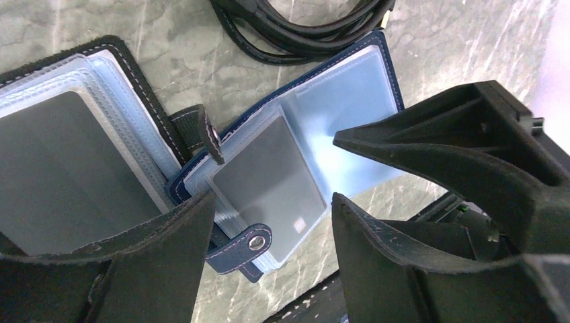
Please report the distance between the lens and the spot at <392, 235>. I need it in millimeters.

About 89 millimeters from the camera.

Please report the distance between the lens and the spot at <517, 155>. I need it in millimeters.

About 99 millimeters from the camera.

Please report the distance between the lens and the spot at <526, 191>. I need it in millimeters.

About 76 millimeters from the camera.

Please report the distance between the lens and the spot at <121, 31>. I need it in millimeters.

About 122 millimeters from the camera.

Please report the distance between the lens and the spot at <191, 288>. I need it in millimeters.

About 114 millimeters from the camera.

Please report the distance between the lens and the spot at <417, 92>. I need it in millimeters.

About 261 millimeters from the camera.

